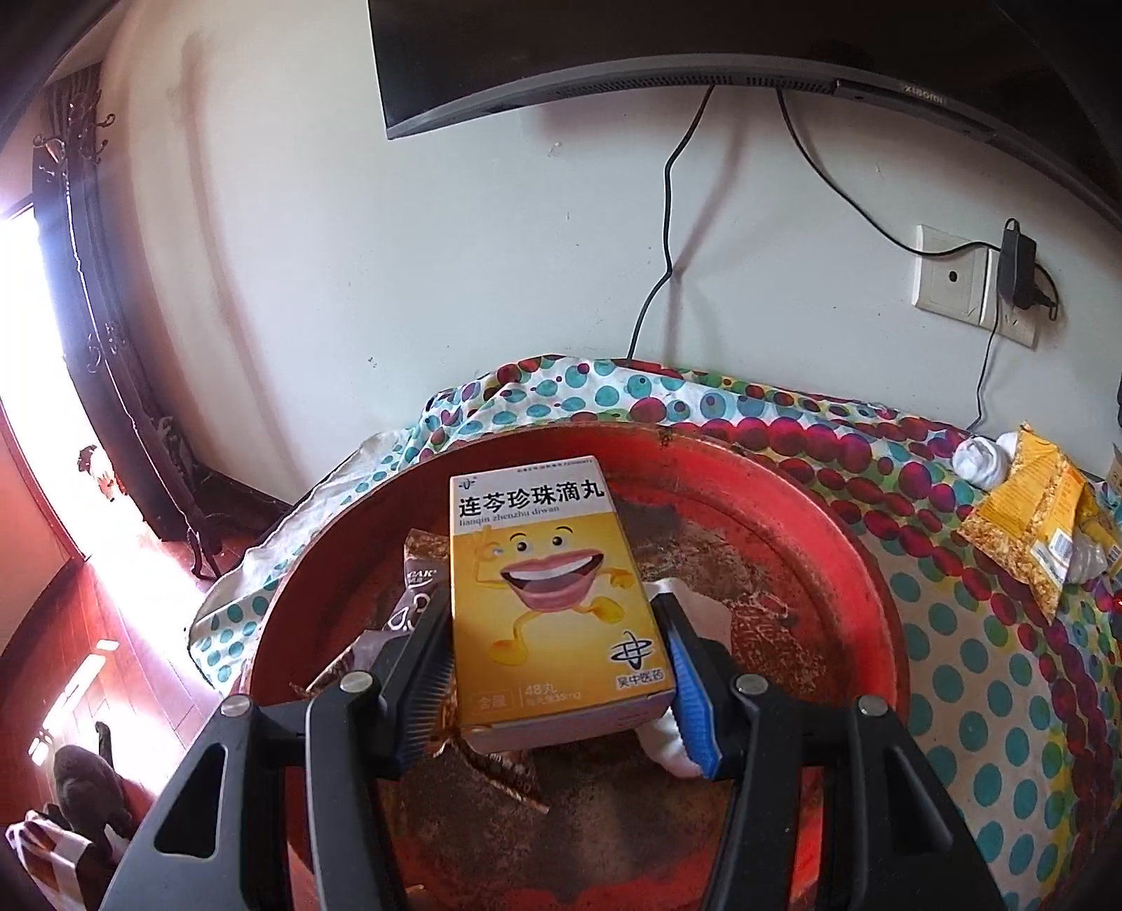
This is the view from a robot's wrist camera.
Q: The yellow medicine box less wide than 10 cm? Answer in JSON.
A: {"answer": true}
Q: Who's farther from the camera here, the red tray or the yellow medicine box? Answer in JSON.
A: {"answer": "red tray"}
